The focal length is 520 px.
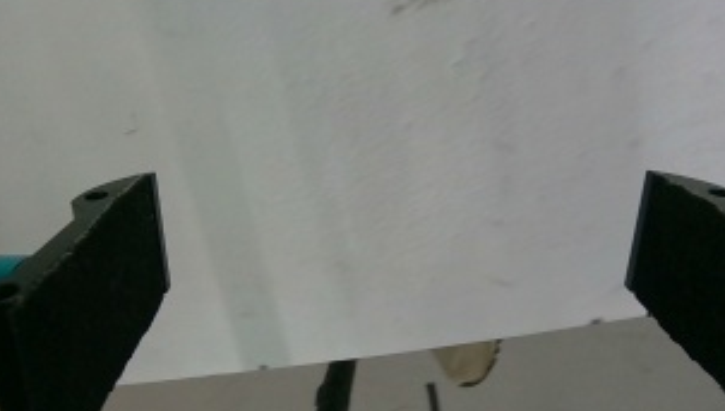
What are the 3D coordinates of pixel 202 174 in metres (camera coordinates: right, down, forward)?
(-0.057, -0.011, 0.184)

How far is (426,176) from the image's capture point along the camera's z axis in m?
0.181

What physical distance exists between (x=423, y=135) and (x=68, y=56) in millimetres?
125

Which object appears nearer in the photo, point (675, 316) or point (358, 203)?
point (675, 316)

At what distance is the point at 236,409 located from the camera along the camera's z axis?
78.6cm

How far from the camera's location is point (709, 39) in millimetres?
167

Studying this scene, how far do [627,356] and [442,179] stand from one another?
68.7 centimetres

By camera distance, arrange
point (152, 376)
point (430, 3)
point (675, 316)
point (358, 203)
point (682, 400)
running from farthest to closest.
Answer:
point (682, 400)
point (152, 376)
point (358, 203)
point (430, 3)
point (675, 316)

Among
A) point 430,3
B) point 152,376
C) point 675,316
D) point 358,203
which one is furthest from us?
point 152,376

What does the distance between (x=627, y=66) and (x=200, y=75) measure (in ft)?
0.462

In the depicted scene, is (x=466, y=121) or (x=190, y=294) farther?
(x=190, y=294)

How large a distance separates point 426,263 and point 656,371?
70.4cm

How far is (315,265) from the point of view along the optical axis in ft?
0.633

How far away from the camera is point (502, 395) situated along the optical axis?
768mm

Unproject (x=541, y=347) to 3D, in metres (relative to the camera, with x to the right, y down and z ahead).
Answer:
(0.245, 0.194, 0.740)

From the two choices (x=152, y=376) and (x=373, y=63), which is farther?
(x=152, y=376)

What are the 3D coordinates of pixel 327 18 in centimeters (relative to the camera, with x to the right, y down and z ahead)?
(-1.1, -6.1, 16.6)

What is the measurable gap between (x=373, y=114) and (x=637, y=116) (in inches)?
3.41

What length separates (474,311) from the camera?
196 mm

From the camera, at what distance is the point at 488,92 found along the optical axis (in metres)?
0.172

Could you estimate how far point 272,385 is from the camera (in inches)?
30.27

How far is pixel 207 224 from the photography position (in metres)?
0.190

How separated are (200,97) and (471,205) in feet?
0.330
